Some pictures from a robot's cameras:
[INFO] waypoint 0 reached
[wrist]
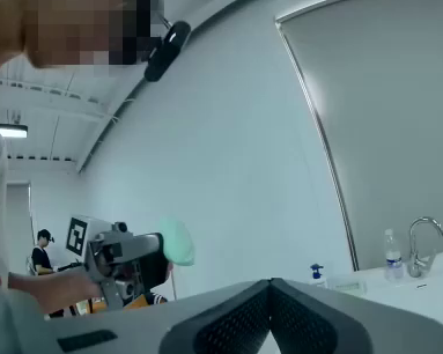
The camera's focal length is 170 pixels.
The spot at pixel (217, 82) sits 1.196 m from the camera.
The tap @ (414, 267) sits 0.347 m from the camera.
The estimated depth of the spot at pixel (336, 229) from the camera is 0.643 m.
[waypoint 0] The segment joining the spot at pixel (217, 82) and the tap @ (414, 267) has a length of 1.522 m.
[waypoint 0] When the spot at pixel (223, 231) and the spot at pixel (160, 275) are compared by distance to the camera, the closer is the spot at pixel (160, 275).
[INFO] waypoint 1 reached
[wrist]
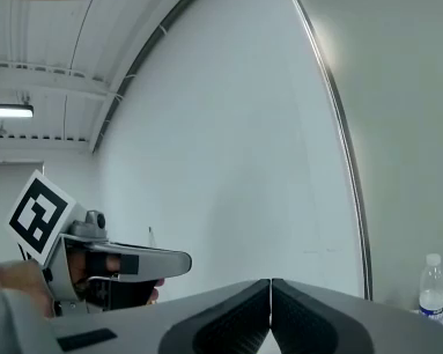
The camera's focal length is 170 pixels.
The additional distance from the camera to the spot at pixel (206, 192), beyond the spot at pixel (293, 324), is 0.714 m.
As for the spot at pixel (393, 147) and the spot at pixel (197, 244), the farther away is the spot at pixel (197, 244).
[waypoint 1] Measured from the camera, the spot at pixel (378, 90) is 0.430 m away.
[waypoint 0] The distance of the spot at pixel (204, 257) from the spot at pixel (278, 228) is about 0.586 m.
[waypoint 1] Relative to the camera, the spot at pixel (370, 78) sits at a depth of 0.449 m.
